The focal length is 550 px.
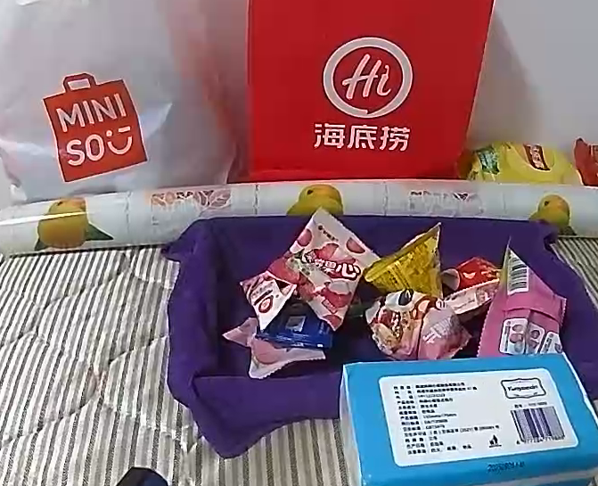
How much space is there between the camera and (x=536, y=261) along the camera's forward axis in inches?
18.88

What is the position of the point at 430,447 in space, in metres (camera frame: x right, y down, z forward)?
(0.071, 0.111, 0.279)

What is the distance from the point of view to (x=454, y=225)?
1.716 ft

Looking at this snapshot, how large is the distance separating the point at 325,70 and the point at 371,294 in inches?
8.62

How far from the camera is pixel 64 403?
37.5 centimetres

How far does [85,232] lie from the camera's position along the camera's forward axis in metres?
0.503

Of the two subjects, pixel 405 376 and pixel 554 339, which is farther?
pixel 554 339

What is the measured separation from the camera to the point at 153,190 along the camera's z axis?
51.6cm

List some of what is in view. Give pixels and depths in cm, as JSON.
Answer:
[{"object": "purple cloth", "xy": [216, 406], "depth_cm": 34.1}, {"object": "red paper bag", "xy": [367, 56], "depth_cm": 49.1}, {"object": "striped mattress", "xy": [64, 361], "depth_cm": 41.1}, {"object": "blue tissue pack", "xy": [470, 432], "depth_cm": 28.5}, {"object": "patterned roll", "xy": [358, 208], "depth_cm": 51.8}, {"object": "white Miniso bag", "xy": [91, 65], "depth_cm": 44.8}]

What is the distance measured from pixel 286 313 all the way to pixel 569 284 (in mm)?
255

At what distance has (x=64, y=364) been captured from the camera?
1.341ft

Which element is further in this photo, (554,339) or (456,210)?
(456,210)

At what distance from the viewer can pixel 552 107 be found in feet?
2.142

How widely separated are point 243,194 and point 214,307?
0.424ft

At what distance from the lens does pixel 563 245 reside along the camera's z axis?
0.561m

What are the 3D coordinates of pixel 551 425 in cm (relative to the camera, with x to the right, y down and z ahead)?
(14.8, 10.7, 28.6)

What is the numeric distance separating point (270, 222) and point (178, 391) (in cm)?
21.1

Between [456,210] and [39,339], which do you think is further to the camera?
[456,210]
